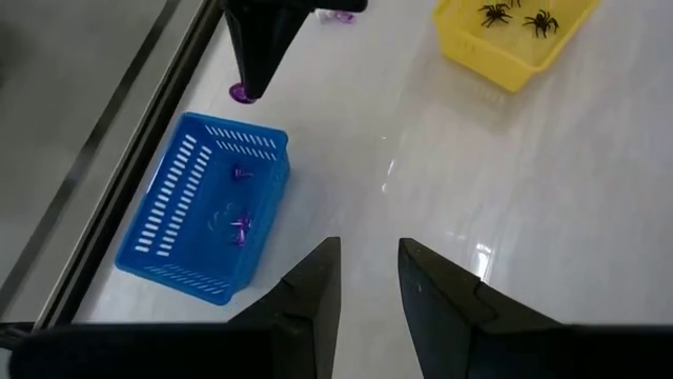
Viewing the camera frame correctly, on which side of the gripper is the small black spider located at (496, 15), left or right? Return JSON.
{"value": "right"}
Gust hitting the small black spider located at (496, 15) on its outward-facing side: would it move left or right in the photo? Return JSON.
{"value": "left"}
